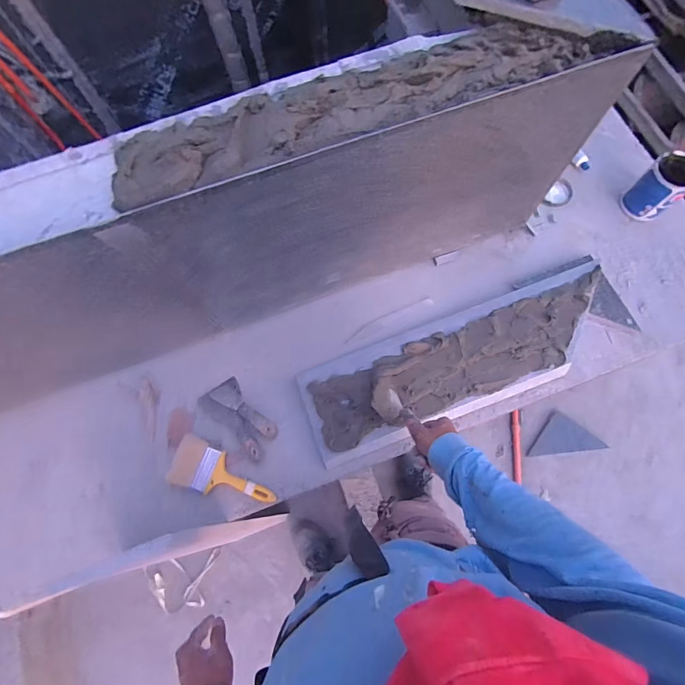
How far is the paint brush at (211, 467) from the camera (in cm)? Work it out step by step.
Edges: (170, 464), (277, 498)
Physical size across the line of sight ≈ 23.5 cm
Size in pixels = √((277 − 170)² + (498 − 464)²) = 112 px
Focal length ≈ 360 px
Distance = focal length × physical size / size in pixels = 360 × 23.5 / 112 = 75.5 cm
